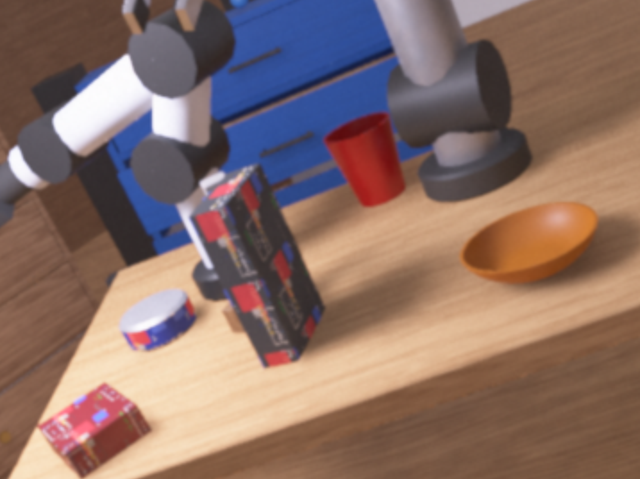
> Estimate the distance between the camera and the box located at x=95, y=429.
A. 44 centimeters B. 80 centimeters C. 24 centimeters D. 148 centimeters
B
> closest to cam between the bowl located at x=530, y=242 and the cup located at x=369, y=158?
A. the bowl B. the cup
A
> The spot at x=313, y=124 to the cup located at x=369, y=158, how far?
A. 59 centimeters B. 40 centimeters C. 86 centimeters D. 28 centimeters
C
